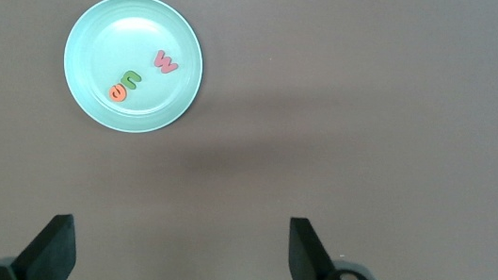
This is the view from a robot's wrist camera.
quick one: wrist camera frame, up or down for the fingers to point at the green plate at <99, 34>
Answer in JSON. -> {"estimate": "up"}
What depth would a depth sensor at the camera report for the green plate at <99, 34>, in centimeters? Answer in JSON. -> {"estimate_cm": 53.6}
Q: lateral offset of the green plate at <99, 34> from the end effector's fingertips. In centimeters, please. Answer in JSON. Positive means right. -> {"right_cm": -14.8}
